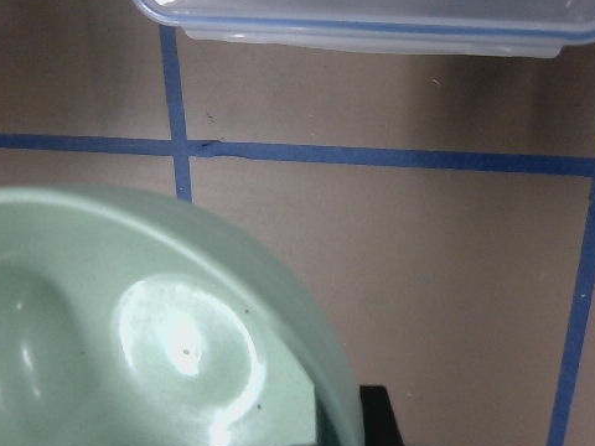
| the surface at column 593, row 73 camera depth | 28.3 centimetres |
| the surface at column 81, row 283–the surface at column 462, row 414 distance | 27.6 centimetres |
| lens-to-surface at column 217, row 46 distance | 32.3 centimetres |
